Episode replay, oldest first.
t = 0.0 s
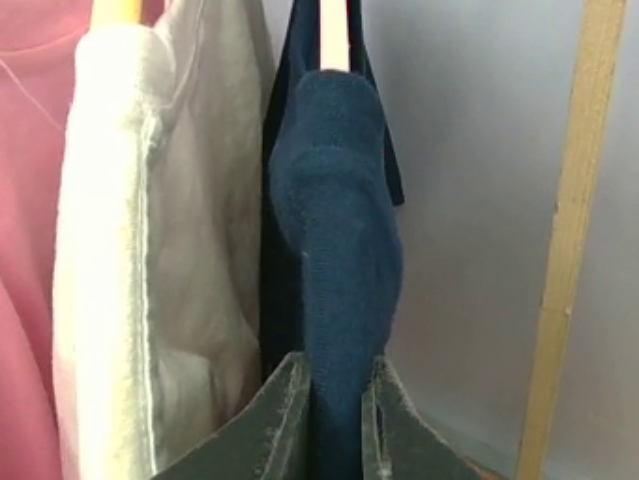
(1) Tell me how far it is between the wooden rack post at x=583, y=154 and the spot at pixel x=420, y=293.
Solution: Roughly 38.2 centimetres in a straight line.
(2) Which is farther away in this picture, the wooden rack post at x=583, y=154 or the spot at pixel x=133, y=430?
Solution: The wooden rack post at x=583, y=154.
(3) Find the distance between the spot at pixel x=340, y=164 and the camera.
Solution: Somewhere near 15.0 centimetres.
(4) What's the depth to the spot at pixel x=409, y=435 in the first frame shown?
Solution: Looks like 9.8 centimetres.
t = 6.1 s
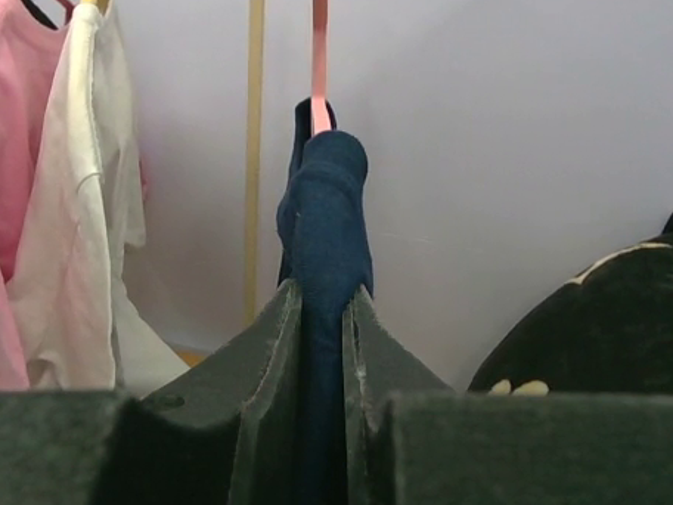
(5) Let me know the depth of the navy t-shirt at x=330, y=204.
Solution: 15.1 centimetres, roughly.
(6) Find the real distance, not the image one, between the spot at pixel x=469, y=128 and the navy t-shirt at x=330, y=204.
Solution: Just about 59.3 centimetres.
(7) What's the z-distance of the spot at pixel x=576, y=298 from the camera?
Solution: 56.0 centimetres.
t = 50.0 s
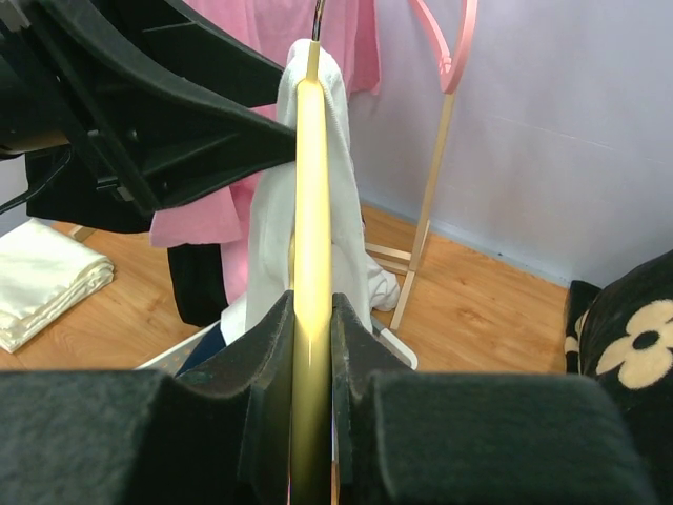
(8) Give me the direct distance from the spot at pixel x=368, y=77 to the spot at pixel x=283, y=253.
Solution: The distance is about 57.6 centimetres.
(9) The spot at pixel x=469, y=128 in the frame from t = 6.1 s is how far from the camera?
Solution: Depth: 70.1 centimetres.
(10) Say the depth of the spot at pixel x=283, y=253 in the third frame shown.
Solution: That's 20.2 centimetres.
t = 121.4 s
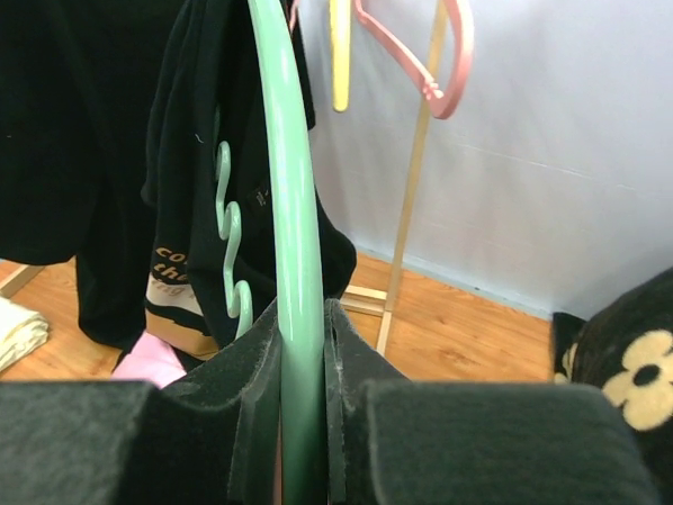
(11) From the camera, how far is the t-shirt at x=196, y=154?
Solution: Approximately 22.8 centimetres.
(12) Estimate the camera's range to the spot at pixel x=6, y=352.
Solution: Maybe 57.3 centimetres.
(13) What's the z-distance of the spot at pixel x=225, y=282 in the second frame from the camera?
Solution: I'd say 87.8 centimetres.
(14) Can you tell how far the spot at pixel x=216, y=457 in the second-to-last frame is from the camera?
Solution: The depth is 5.3 centimetres.
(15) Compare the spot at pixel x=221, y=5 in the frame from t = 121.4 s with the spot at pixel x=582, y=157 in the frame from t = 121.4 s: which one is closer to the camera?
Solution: The spot at pixel x=221, y=5 in the frame from t = 121.4 s is nearer.
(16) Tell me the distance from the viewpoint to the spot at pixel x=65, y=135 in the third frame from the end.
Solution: The depth is 39.8 centimetres.
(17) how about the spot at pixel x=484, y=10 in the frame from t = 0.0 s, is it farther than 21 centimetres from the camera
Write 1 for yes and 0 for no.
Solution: 1
